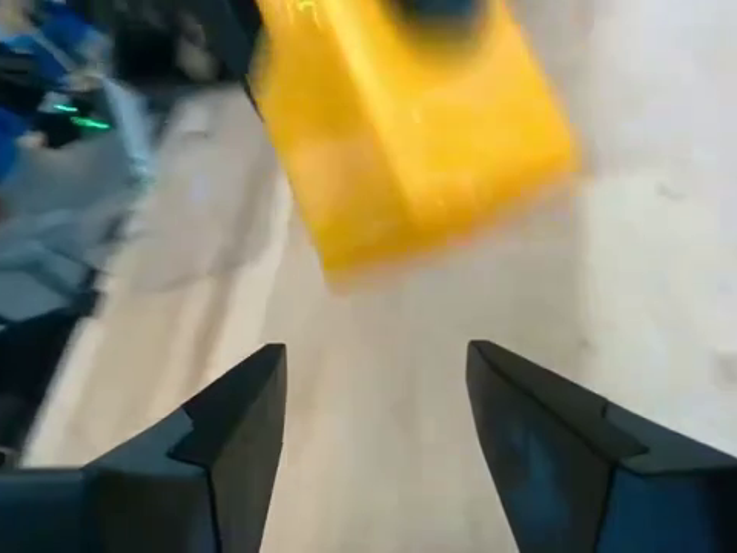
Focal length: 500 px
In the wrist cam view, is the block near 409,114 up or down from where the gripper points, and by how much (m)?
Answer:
up by 0.052
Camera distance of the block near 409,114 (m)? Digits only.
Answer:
0.085
